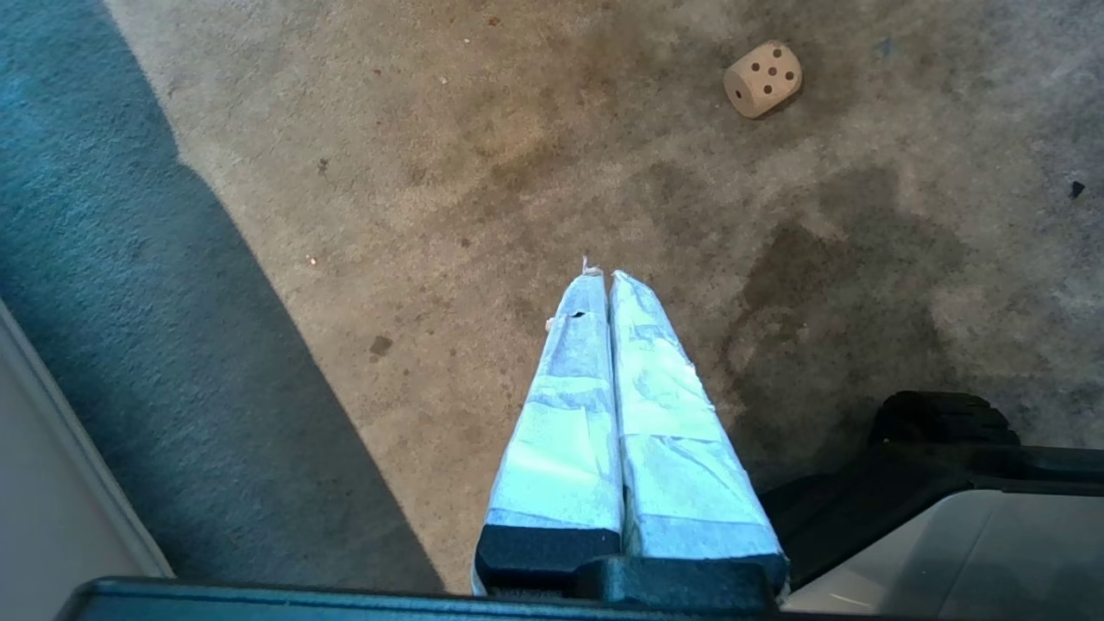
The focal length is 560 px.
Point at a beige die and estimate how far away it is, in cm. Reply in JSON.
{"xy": [763, 78], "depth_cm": 48.4}
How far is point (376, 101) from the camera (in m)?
0.55
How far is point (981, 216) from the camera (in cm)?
54.5
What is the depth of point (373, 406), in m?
0.59
